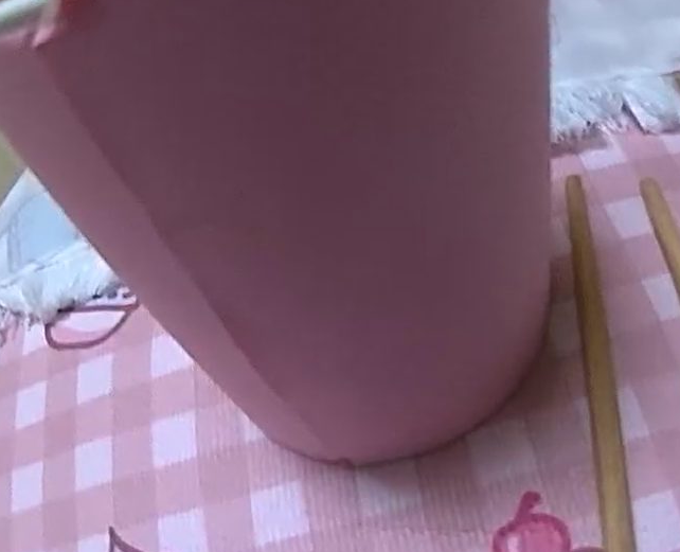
For this image, determine the depth of the point at column 254, row 503. Give it in millimetres. Number only.
133
Q: distance between the point at column 558, row 321 and the point at column 294, row 219, in millimetres? Number only.
85
Work out how far the point at column 294, row 219 is from the camera's viewpoint. Give it in millimetres. Number only.
73
How far away does the point at column 141, row 542 sit from the point where this was shot, in millimetres? Number only.
136
Estimate the camera's range to the point at column 558, row 321. Give it in millimetres. Number only.
137
Identify the one closer to the camera: the point at column 662, row 469 or the point at column 614, row 238.
point at column 662, row 469
the camera and the point at column 633, row 226 more than 70 millimeters apart? (Y/N)
Y
